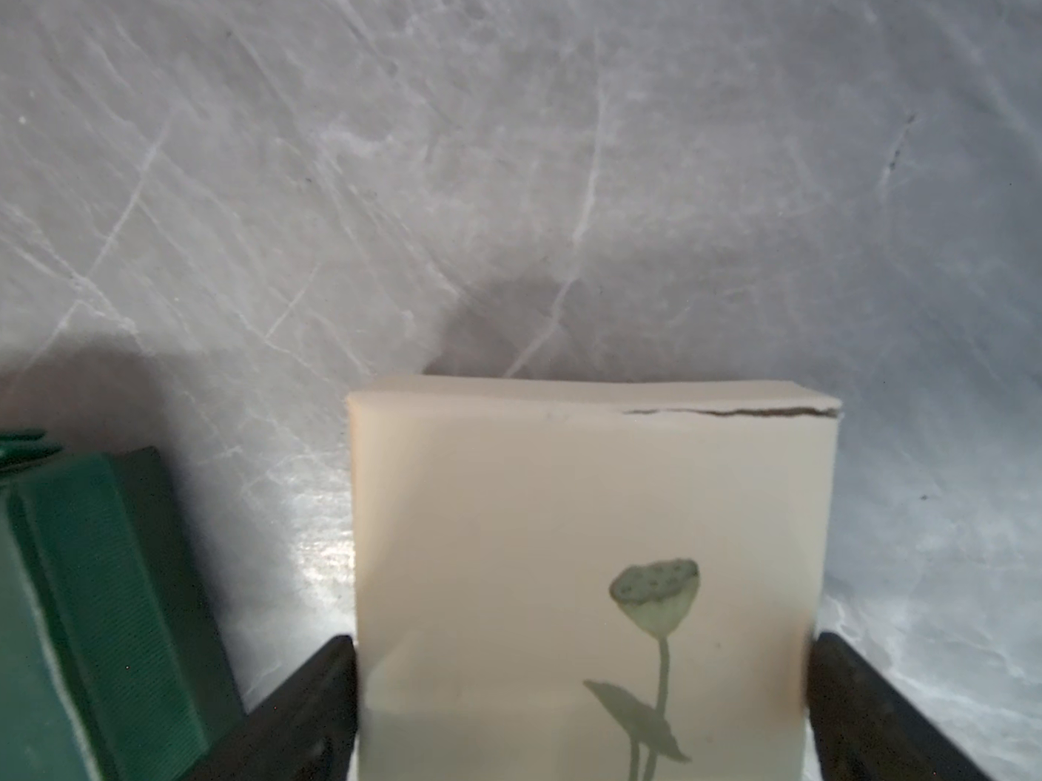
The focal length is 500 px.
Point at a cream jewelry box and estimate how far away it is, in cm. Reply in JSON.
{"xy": [579, 498], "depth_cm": 8.1}
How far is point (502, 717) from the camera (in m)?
0.085
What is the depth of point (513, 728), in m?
0.086
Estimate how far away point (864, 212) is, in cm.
12.0
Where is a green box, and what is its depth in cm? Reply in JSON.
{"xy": [43, 597], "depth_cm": 8.8}
